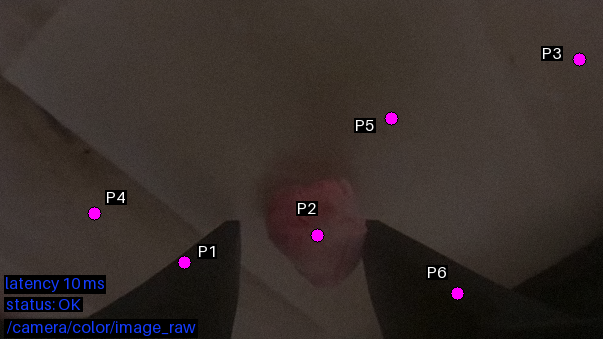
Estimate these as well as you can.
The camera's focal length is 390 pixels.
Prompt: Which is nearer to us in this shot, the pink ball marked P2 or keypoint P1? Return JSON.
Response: {"answer": "keypoint P1"}

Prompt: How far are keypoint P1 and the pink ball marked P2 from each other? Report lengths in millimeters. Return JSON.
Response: {"answer_mm": 45}

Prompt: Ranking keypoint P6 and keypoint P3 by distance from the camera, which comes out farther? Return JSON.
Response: {"answer": "keypoint P3"}

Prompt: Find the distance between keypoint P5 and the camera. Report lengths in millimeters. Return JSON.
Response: {"answer_mm": 120}

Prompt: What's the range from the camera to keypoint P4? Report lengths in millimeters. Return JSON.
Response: {"answer_mm": 116}

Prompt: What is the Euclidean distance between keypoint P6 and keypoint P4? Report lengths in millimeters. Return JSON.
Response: {"answer_mm": 102}

